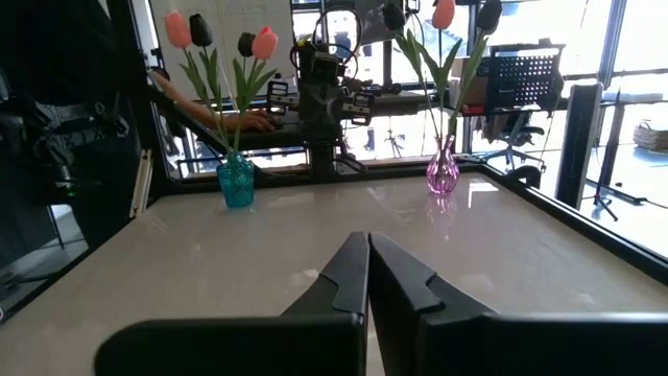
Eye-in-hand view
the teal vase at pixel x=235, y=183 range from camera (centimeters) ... 64.2
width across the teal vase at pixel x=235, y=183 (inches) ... 2.5
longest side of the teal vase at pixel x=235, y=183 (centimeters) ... 10.6
